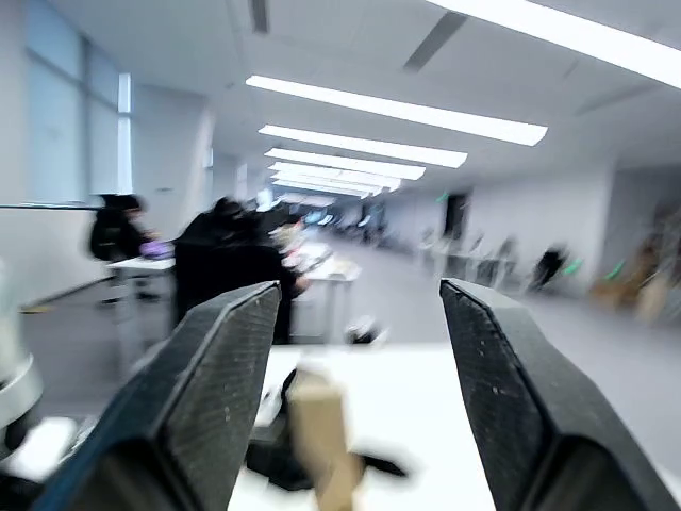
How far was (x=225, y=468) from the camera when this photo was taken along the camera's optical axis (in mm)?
67

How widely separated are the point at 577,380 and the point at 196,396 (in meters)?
0.067

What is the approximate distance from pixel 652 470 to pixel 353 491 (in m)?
0.283

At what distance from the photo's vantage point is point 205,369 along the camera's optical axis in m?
0.061

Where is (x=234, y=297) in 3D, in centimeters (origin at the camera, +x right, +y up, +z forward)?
(-2.9, -0.6, 8.0)

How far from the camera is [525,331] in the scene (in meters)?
0.065

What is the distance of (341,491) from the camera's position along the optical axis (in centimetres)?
26.2

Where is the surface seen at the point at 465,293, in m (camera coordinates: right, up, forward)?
(0.029, -0.006, 0.081)

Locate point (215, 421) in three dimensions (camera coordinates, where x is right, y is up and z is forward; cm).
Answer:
(-2.7, -2.9, 6.4)

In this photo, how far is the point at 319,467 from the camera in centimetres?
25.0

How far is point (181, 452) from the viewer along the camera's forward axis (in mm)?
53

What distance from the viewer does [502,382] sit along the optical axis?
62 mm

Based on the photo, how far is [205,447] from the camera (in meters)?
0.060

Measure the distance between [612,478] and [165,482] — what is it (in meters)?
0.069

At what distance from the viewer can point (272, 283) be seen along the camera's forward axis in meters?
0.100
